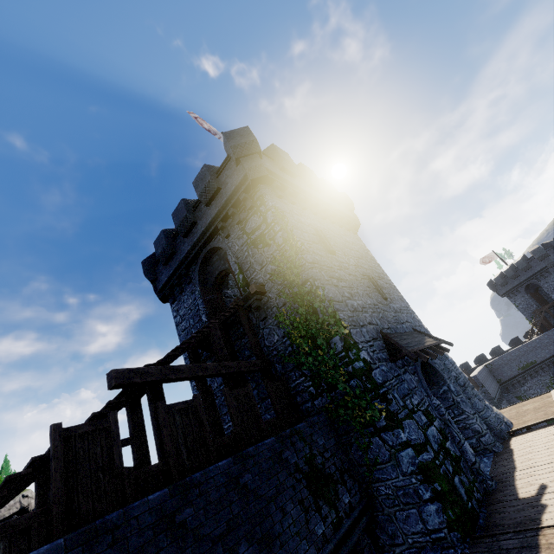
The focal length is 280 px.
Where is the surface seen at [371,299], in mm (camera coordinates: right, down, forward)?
(4464, 1080, 13047)

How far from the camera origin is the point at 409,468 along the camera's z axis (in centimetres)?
766

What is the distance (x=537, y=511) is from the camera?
6.91 meters

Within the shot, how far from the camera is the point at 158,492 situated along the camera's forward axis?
4715 millimetres

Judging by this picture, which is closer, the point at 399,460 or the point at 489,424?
the point at 399,460

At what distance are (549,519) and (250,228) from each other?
12.9 meters

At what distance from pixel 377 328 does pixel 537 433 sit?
7.73 meters

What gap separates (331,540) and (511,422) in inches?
467

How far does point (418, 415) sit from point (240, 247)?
32.3ft

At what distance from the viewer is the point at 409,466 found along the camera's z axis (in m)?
7.67

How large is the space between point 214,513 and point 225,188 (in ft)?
41.5

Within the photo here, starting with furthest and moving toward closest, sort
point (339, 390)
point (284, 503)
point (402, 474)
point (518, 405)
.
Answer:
point (518, 405) → point (339, 390) → point (402, 474) → point (284, 503)

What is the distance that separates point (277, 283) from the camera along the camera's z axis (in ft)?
38.2

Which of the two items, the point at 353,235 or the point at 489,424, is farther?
the point at 353,235

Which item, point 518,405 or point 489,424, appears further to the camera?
point 518,405

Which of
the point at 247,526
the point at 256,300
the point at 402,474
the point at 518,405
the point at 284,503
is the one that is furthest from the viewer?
the point at 518,405

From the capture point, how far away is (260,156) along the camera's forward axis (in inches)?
535

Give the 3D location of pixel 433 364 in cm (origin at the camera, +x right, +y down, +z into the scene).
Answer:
(721, 406, 1279)

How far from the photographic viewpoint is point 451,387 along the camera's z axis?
12570mm

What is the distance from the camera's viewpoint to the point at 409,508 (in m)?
7.56

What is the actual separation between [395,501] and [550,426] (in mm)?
8589

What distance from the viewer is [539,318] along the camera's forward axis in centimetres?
4384

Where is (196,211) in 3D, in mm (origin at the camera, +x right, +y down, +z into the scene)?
(-4510, -3681, 15602)
